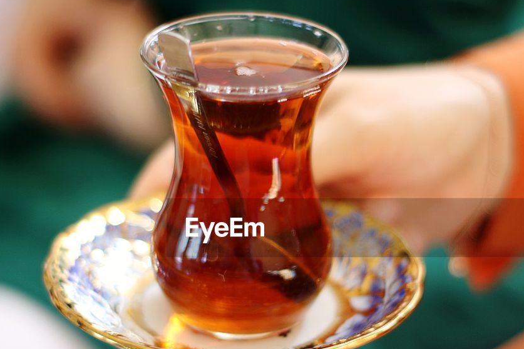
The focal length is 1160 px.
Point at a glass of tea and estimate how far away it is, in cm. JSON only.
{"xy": [241, 169], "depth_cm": 31.4}
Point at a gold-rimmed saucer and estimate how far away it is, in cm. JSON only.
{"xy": [153, 332], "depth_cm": 32.9}
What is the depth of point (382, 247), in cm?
36.5
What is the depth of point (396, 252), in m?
0.358
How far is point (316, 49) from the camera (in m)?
0.331
